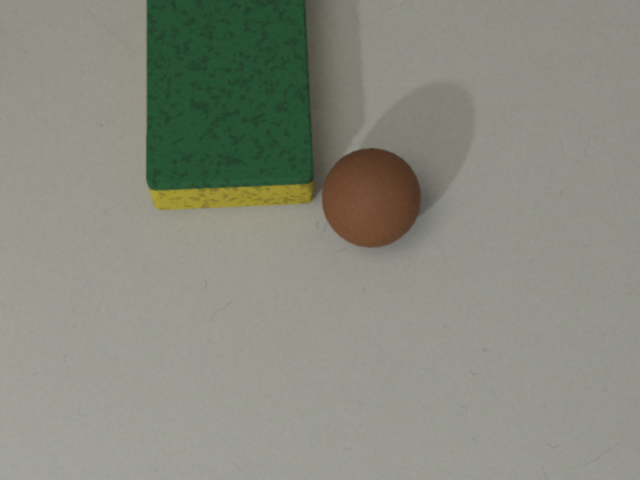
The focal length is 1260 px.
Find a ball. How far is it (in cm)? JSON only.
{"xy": [371, 197], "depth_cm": 48.5}
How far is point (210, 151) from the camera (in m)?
0.504
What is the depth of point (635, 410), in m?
0.494
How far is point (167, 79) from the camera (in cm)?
51.5
